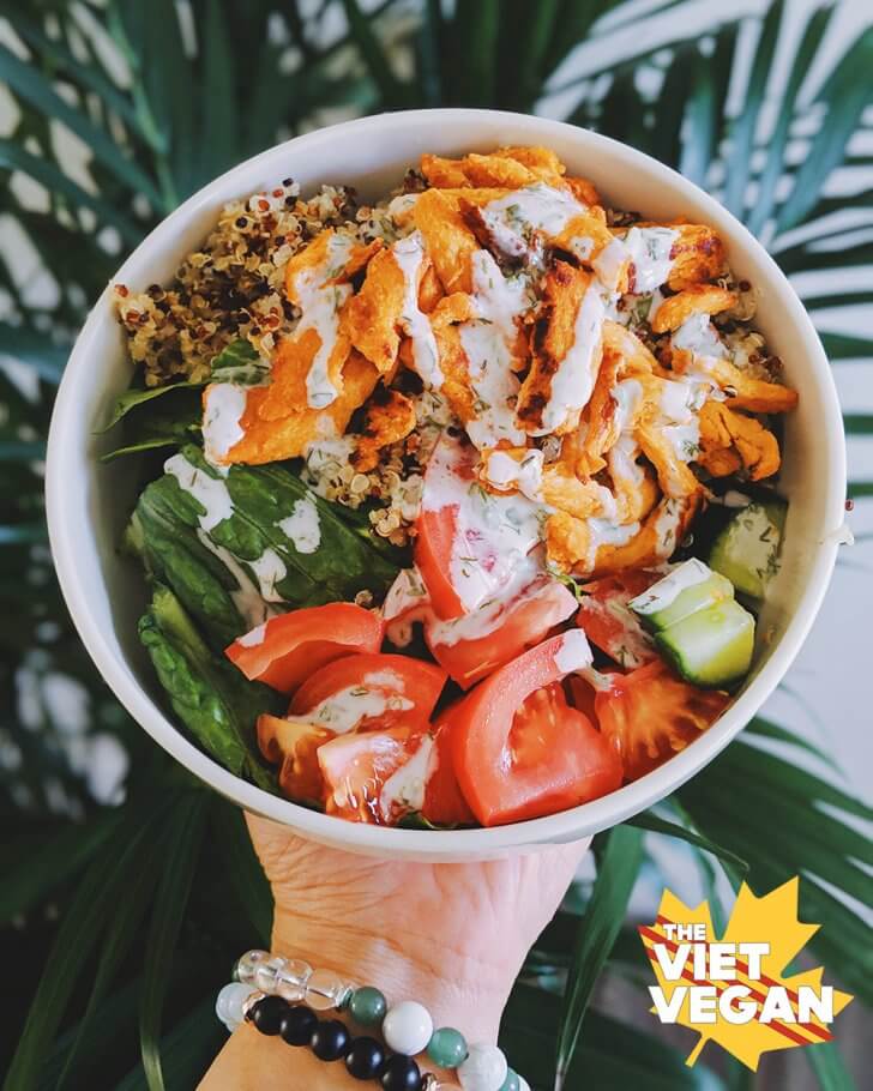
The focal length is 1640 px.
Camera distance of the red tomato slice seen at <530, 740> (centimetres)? 36.5
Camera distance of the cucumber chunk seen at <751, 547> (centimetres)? 37.7
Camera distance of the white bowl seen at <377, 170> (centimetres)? 40.7
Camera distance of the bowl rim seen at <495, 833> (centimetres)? 34.3
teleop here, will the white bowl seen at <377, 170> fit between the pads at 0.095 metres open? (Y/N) N
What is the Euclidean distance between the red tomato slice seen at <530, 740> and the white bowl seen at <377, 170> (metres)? 0.147
